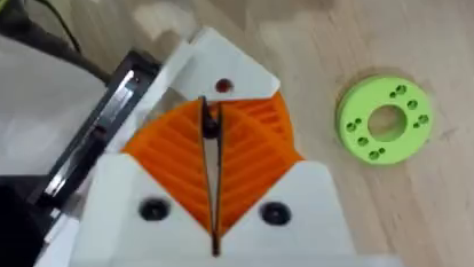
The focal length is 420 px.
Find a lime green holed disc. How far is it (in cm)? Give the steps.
Pixel: (385, 149)
Opposite edges: (338, 120), (432, 120)
Span in pixels = 432 - 338 = 94 px
Real span: about 8.9 cm
Depth = focal length * real span / span in pixels = 420 * 8.9 / 94 = 39.8 cm
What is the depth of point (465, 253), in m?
0.46
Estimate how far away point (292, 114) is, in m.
0.42
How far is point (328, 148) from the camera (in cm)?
42.8
